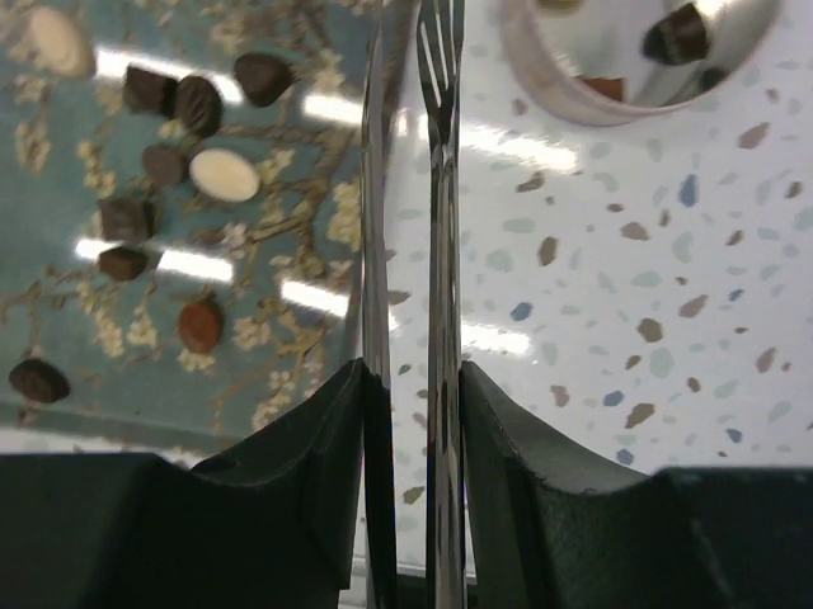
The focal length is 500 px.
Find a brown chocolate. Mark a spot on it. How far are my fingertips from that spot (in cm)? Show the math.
Where the fingertips would meet: at (411, 372), depth ≈ 14.9 cm
Brown chocolate: at (34, 379), depth ≈ 33.5 cm
Ahead = object depth - fingertip depth = 33.5 - 14.9 = 18.6 cm
Right of the fingertips ≈ -25.7 cm
Down from the fingertips ≈ 2.8 cm
Total distance = √(ahead² + right² + down²) = √(18.6² + (-25.7)² + 2.8²) = 31.8 cm
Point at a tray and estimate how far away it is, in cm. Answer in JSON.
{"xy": [275, 256], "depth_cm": 33.2}
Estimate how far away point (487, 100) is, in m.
0.318
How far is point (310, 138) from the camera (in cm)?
31.4
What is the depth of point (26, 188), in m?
0.314
